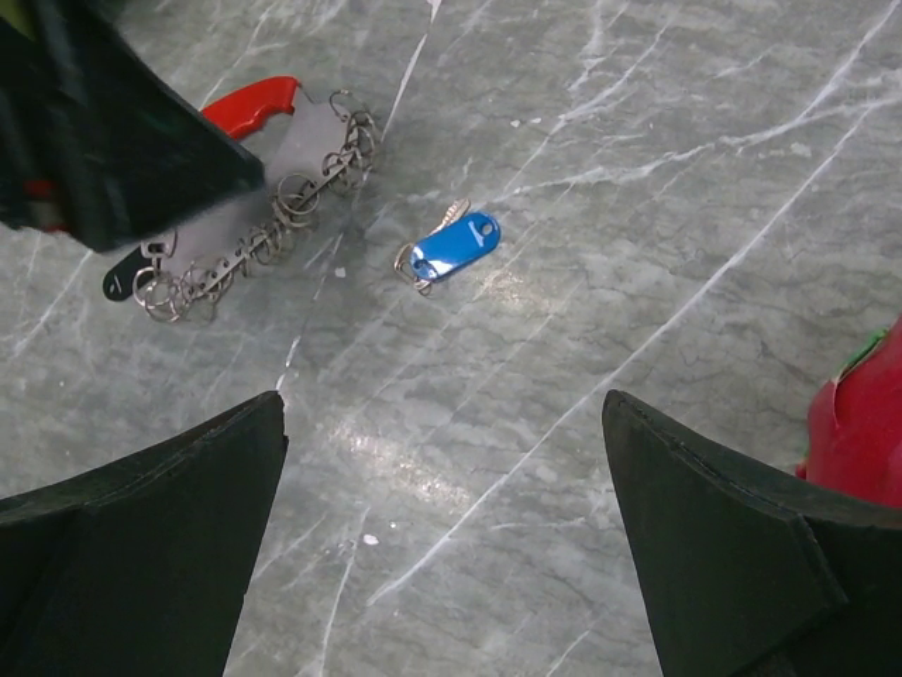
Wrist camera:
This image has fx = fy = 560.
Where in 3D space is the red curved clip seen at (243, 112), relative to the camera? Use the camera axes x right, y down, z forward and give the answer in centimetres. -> [-12.9, -13.2, 32.6]
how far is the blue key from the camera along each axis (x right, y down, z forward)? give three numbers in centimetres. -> [-0.6, -4.3, 28.3]
